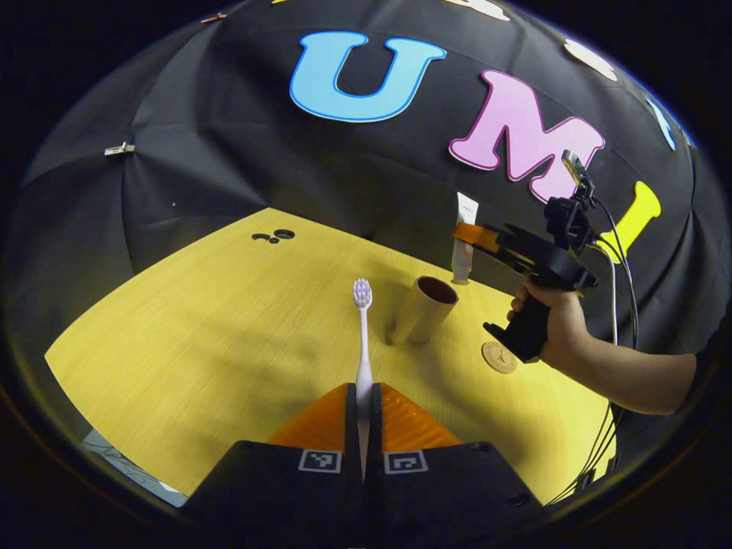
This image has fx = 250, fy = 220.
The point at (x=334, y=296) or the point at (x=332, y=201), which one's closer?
point at (x=334, y=296)
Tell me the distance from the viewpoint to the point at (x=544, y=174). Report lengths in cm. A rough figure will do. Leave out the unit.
41
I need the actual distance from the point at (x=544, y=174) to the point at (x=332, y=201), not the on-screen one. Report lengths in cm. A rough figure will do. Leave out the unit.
53
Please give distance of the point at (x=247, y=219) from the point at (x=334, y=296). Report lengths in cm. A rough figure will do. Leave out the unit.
36
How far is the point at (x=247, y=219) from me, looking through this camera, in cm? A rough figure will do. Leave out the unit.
58
